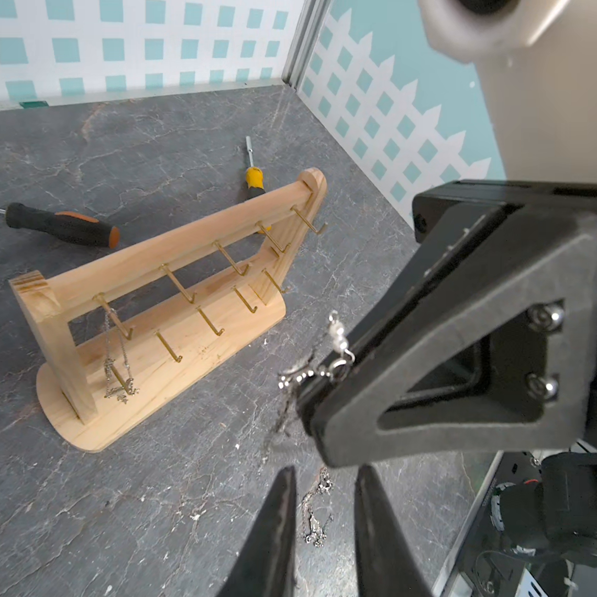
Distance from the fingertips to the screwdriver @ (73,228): 15.2 inches.
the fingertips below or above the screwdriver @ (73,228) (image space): Below.
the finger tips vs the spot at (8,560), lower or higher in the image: Higher.
